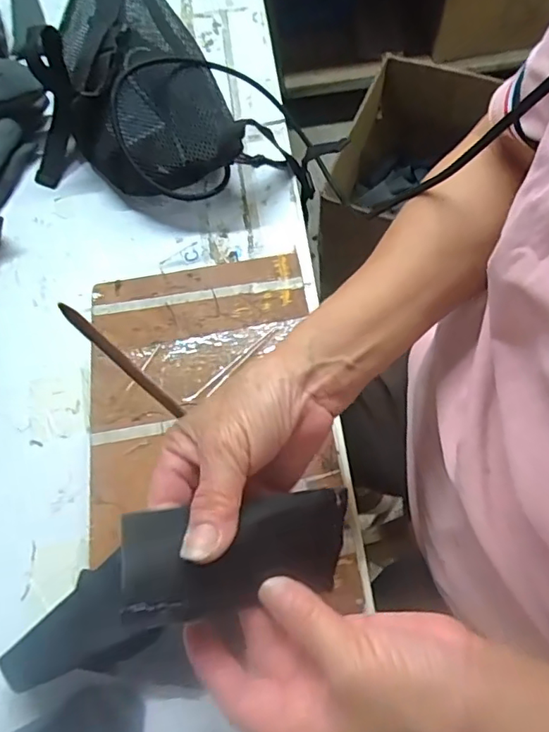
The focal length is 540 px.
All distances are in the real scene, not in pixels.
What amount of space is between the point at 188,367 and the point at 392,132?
3.085ft

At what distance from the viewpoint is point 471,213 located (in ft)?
1.01

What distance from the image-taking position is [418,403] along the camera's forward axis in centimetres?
41.2

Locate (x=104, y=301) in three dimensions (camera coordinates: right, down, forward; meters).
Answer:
(-0.143, -0.056, 0.462)

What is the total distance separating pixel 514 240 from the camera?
249 millimetres

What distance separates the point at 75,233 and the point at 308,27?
47.37 inches

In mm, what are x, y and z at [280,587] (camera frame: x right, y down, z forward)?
(4, 102, 265)

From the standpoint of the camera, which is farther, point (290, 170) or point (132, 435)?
point (290, 170)

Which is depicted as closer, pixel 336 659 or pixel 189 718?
pixel 336 659

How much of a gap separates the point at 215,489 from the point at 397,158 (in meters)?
1.12

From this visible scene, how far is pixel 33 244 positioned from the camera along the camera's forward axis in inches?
19.93

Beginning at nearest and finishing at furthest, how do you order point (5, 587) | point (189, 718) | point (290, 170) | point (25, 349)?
point (189, 718), point (5, 587), point (25, 349), point (290, 170)

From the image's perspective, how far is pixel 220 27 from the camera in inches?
23.58

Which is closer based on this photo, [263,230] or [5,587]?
[5,587]

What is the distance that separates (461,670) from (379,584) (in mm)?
272

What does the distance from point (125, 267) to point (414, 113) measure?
2.949ft

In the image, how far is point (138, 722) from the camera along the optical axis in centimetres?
36.3

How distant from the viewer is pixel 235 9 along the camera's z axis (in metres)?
0.61

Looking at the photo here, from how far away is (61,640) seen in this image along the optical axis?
14.22 inches

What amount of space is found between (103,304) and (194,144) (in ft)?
0.52

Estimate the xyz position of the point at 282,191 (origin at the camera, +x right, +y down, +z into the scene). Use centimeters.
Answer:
(0.8, -16.8, 50.5)

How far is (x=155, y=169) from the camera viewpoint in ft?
1.49

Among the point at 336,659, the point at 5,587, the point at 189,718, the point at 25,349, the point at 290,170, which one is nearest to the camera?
the point at 336,659
